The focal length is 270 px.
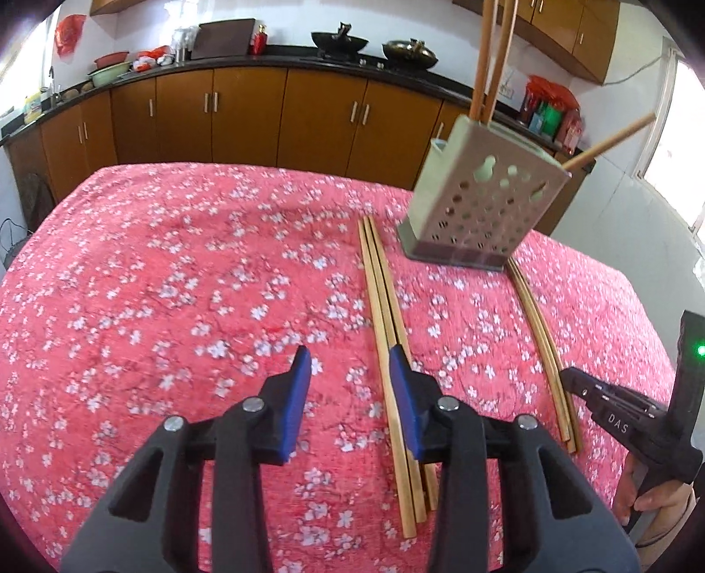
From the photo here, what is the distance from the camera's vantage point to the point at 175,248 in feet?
0.66

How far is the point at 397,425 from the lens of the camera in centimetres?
14.7

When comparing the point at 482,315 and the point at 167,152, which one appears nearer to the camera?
the point at 482,315

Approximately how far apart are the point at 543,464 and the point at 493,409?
13.0 centimetres

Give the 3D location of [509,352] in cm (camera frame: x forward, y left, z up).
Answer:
(20.2, -13.8, -5.6)

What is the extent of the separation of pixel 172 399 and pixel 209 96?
146.9 centimetres

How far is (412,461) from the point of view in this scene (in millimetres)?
131

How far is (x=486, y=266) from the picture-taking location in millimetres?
274

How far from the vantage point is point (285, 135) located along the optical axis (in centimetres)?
118.9

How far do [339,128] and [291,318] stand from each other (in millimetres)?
1279

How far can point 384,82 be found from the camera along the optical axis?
99.2 cm

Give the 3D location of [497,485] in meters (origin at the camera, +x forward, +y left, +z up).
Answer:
(0.123, -0.097, -0.131)

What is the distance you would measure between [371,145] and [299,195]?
3.777ft

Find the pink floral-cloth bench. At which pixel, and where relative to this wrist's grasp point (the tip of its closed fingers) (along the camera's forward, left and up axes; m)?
(176,273), offset (0.052, 0.138, 0.046)

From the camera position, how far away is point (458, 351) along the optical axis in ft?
0.63

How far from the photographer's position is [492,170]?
0.18 meters

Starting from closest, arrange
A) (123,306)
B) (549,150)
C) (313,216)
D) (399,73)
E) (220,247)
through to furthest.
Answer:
(123,306) → (220,247) → (313,216) → (399,73) → (549,150)

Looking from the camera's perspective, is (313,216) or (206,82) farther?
(206,82)
